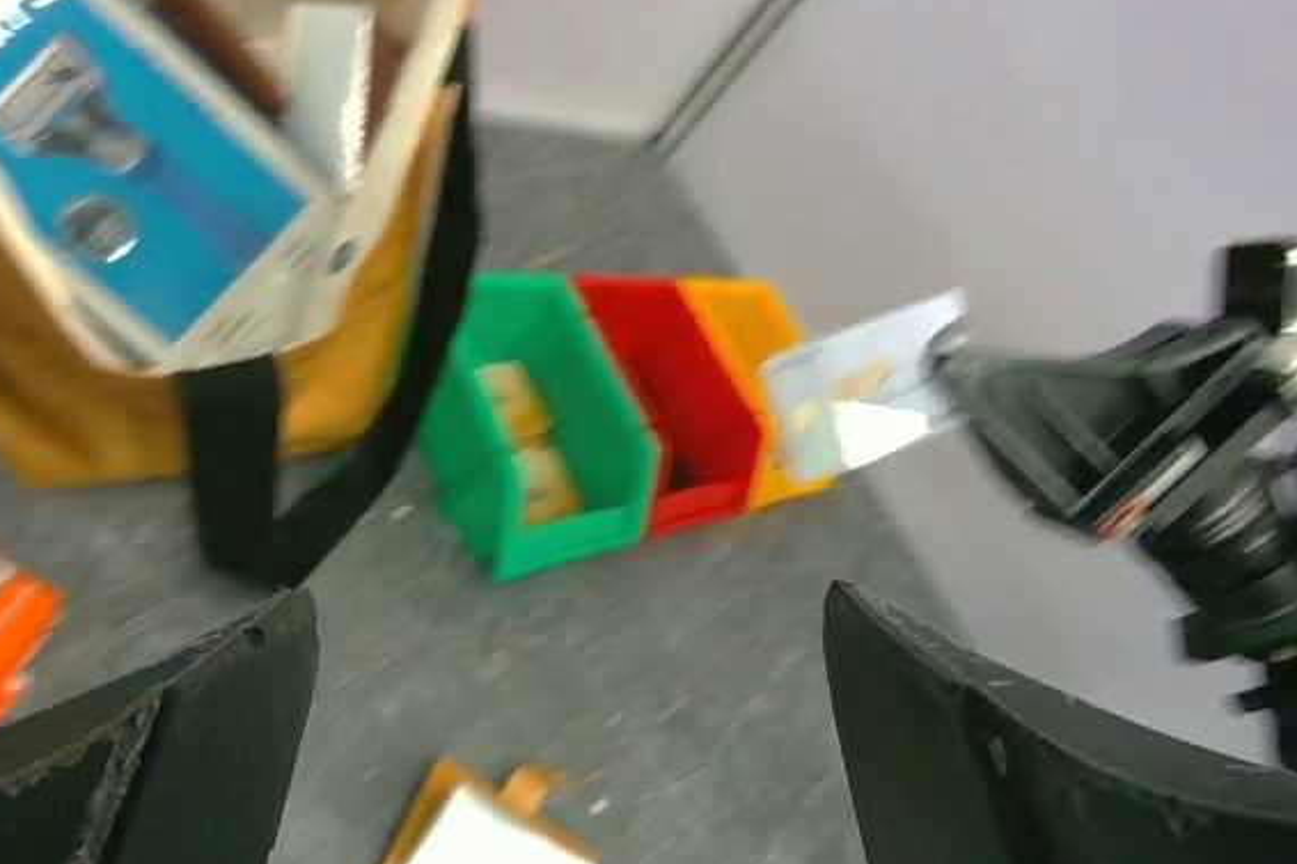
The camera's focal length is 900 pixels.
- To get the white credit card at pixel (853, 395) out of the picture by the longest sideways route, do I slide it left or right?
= left
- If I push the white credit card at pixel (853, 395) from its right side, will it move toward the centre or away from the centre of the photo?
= toward the centre
